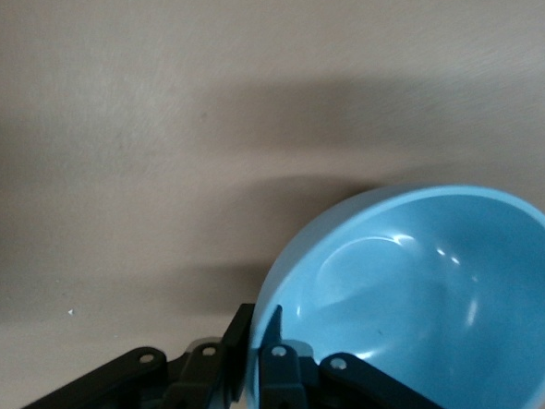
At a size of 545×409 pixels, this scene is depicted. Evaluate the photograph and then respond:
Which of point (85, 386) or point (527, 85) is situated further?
point (527, 85)

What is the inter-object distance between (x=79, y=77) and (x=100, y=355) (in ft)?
0.449

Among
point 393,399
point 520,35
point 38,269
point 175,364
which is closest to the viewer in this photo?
point 393,399

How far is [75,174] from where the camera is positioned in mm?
161

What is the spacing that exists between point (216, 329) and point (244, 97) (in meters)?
0.115

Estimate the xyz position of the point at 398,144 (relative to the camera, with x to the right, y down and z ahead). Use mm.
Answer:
(57, -27, 161)

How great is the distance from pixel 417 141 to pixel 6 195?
0.615ft

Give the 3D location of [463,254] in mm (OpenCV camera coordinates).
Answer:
(90, 24, 167)

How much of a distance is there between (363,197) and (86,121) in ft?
0.399

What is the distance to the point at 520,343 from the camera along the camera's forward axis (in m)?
0.150

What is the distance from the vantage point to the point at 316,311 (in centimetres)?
17.8

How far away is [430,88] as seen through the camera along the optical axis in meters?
0.155

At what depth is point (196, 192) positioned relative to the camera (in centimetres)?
16.4

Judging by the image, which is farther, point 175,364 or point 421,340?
point 421,340

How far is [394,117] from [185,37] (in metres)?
0.096

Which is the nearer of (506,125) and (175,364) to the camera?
(175,364)

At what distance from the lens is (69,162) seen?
159mm

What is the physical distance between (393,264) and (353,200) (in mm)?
53

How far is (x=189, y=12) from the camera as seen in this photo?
0.475 ft

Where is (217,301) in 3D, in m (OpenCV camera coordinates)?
(-0.027, 0.048, 0.179)

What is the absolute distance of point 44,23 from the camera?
0.144 metres

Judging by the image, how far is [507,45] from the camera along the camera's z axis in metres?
0.151

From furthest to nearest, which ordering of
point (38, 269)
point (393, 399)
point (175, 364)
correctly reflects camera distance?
1. point (38, 269)
2. point (175, 364)
3. point (393, 399)
